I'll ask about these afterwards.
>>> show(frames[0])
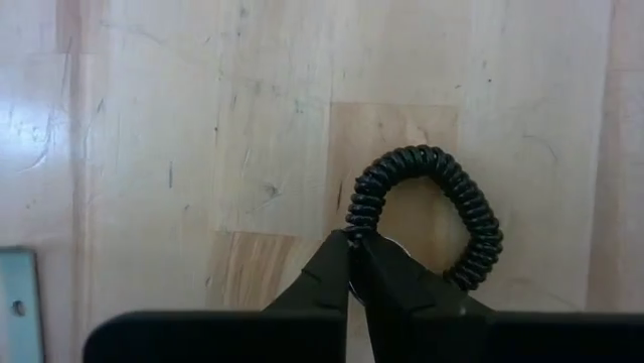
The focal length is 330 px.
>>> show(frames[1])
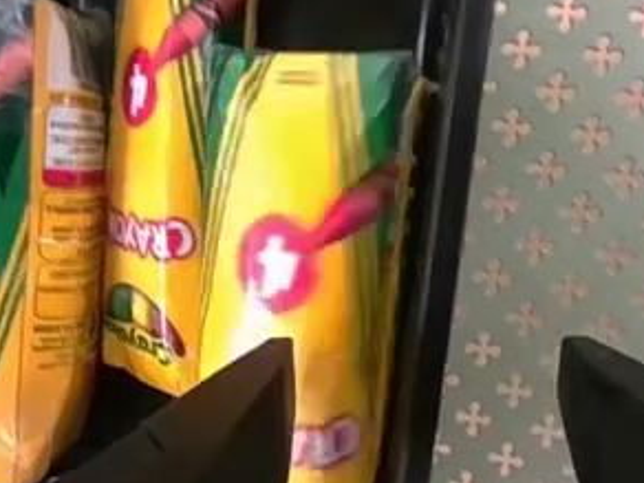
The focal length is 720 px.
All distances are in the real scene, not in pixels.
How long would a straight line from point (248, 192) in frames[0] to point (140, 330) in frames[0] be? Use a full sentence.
From point (248, 192) in frames[0] to point (140, 330) in frames[0] it is 85 mm.

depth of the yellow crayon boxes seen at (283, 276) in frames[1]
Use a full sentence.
The z-distance from the camera to the yellow crayon boxes seen at (283, 276) in frames[1] is 114 mm.

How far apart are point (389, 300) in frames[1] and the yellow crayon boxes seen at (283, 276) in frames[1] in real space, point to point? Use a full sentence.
Taking depth into account, point (389, 300) in frames[1] and the yellow crayon boxes seen at (283, 276) in frames[1] are 18 mm apart.

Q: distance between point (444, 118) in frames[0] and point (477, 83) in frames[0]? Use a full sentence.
The direct distance between point (444, 118) in frames[0] and point (477, 83) in frames[0] works out to 15 mm.

